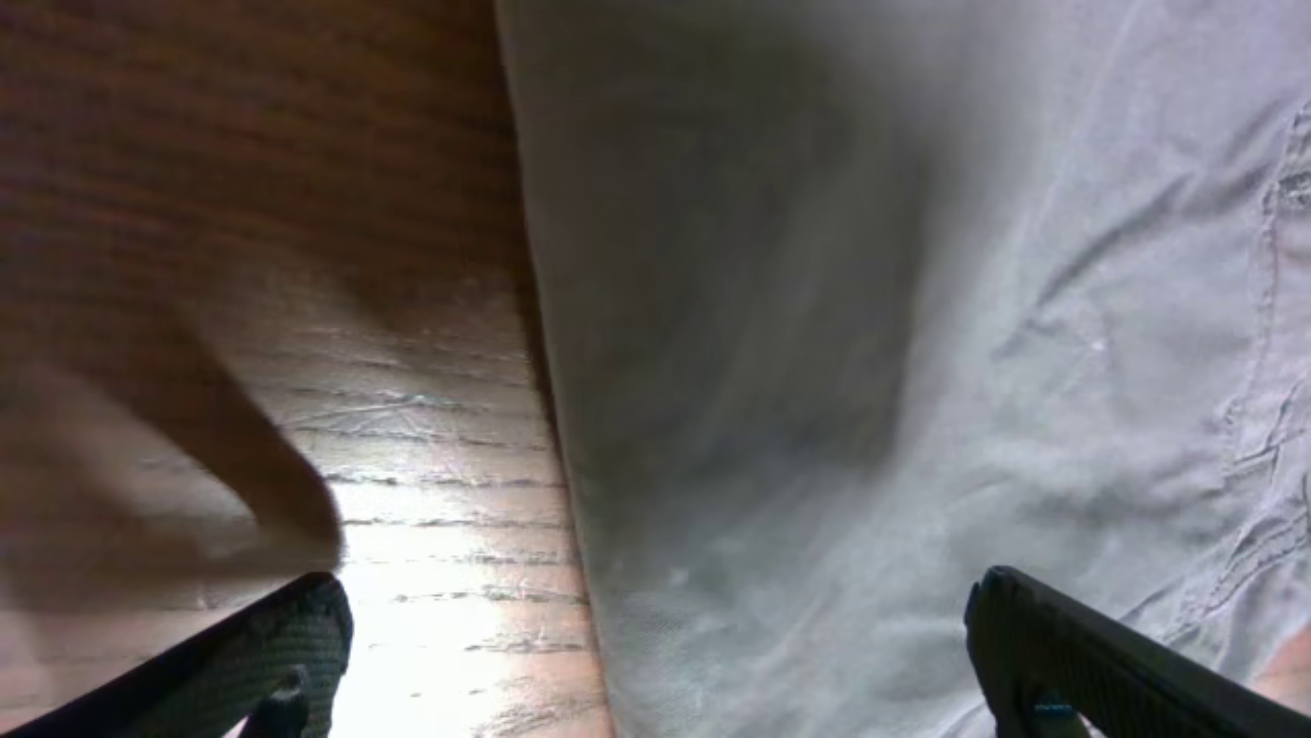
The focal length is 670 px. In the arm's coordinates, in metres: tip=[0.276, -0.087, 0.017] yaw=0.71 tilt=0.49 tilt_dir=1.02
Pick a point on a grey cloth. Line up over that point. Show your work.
Grey cloth: at (922, 222)
Where the gripper would land: (581, 512)
Error right in the image ≈ 0.061 m
Error up in the image ≈ 0.051 m
Image right, in the arm's axes = (cos(yaw), sin(yaw)) = (cos(0.71), sin(0.71)) = (0.758, 0.652)
Image up, in the arm's axes = (-sin(yaw), cos(yaw)) = (-0.652, 0.758)
Move = error right × image right + error up × image up = 0.061 × (0.758, 0.652) + 0.051 × (-0.652, 0.758) = (0.013, 0.078) m
New position = tip + move = (0.276, -0.087) + (0.013, 0.078) = (0.289, -0.009) m
Length of the move = √(0.013² + 0.078²) = 0.079 m
Already lined up (within 0.02 m)? 0.079 ≥ 0.02, so no
